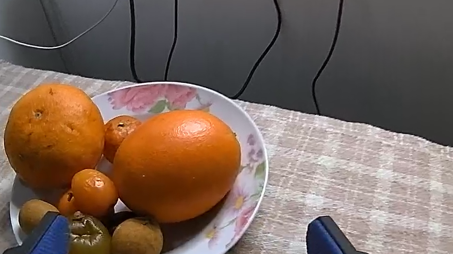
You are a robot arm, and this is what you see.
Any idea how far the kiwi near (138, 236) is from the plate near (196, 243)? A rough figure will do. Write numbers in words. Thirty-four millimetres.
Determine the physical width of the large orange near (175, 166). A rough figure will do. Write numbers in words. Seventy-two millimetres.
How much distance separates the camera from the kiwi near (138, 236)? A rough figure will do. Write numbers in words. One hundred fifty-three millimetres.
